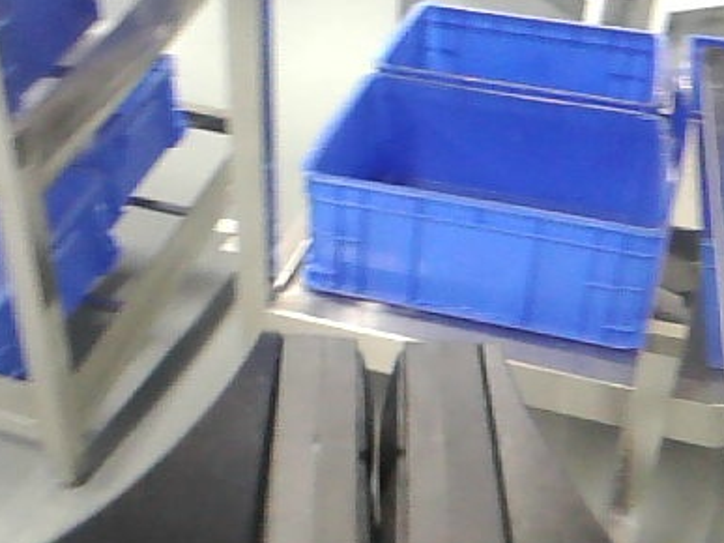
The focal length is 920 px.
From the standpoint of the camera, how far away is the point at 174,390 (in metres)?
1.53

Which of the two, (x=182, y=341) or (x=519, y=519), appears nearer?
(x=519, y=519)

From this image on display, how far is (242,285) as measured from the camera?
3.522 feet

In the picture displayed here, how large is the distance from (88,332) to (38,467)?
8.37 inches

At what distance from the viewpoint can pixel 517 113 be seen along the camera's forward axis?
1217 mm

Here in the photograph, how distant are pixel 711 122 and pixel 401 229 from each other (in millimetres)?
433

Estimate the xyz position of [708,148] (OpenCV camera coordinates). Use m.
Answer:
(0.230, -0.082, 0.616)

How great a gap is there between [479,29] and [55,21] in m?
0.62

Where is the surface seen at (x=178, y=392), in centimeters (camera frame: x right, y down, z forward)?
(-29.7, 19.5, 152.6)

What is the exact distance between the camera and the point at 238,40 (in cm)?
92.6

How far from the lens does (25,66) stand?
3.443ft

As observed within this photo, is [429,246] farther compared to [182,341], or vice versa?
[182,341]

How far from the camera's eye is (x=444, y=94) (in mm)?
1231

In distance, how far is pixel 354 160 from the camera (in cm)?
121.3

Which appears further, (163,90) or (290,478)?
(163,90)

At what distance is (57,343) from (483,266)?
56.2cm

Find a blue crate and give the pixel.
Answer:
(489, 205)

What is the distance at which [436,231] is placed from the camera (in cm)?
101.3
